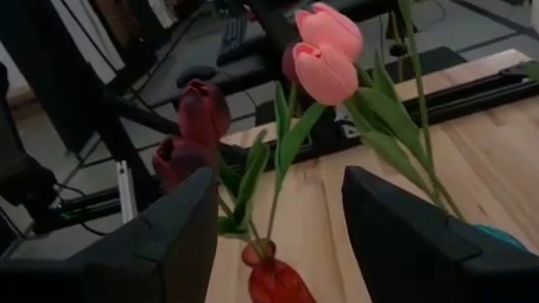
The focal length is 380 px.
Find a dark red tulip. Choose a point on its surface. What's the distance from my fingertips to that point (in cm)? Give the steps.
Where the fingertips would meet: at (285, 180), depth ≈ 10.9 cm
Dark red tulip: at (203, 107), depth ≈ 23.2 cm
Forward = object depth - fingertip depth = 23.2 - 10.9 = 12.3 cm
Right of the fingertips ≈ -3.7 cm
Down from the fingertips ≈ -2.3 cm
Total distance = √(forward² + right² + down²) = √(12.3² + (-3.7)² + (-2.3)²) = 13.0 cm
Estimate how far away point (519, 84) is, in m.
0.62
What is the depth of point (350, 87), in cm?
23.2
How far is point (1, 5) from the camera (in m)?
2.95
